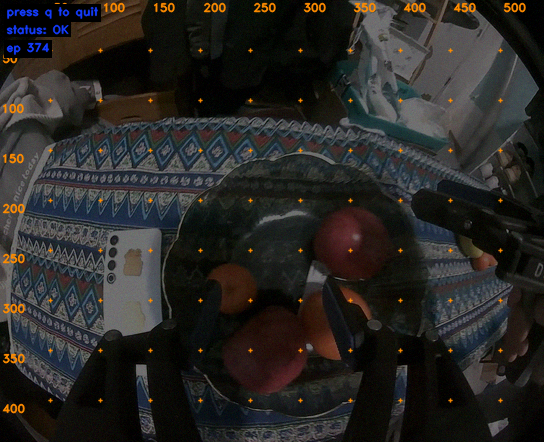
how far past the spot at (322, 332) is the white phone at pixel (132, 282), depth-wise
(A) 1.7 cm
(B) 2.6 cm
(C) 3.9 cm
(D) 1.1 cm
C
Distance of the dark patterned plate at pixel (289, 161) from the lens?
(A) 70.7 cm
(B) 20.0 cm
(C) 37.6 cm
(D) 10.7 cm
B
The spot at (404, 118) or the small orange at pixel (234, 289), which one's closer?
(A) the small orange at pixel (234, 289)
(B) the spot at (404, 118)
A
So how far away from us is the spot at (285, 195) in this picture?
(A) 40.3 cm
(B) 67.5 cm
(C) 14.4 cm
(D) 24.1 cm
D
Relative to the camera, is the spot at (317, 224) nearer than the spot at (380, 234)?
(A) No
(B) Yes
A
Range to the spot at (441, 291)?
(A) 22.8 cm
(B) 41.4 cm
A
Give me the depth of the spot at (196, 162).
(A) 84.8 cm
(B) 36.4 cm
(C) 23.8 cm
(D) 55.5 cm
C
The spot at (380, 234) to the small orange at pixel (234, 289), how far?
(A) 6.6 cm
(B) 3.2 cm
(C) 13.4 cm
C
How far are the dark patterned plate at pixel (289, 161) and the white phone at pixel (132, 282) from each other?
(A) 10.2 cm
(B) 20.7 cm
B
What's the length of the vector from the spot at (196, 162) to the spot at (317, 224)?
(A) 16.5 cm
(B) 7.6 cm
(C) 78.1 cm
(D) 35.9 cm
A
